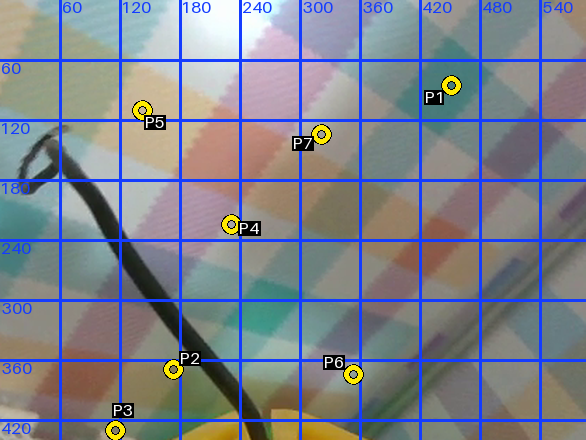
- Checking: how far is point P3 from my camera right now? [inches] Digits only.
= 30.4
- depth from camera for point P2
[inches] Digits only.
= 29.0
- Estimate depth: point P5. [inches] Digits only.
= 19.8
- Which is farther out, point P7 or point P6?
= point P6
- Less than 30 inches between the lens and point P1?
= Yes.
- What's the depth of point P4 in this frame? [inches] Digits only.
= 24.5
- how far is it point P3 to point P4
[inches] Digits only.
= 15.0
